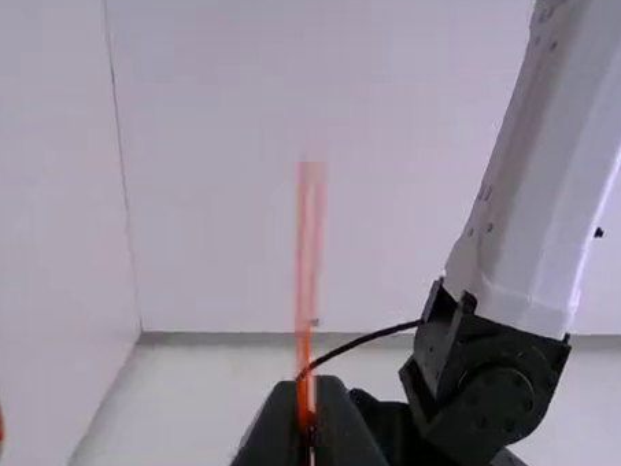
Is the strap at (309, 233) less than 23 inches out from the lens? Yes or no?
No

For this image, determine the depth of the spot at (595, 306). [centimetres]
About 91.6 centimetres from the camera.

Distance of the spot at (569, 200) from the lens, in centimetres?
25.6 centimetres from the camera.

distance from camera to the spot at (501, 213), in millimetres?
Depth: 270 millimetres.

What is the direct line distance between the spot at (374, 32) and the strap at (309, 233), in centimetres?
I get 31.9 centimetres.

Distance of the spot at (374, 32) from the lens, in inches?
About 29.6 inches from the camera.

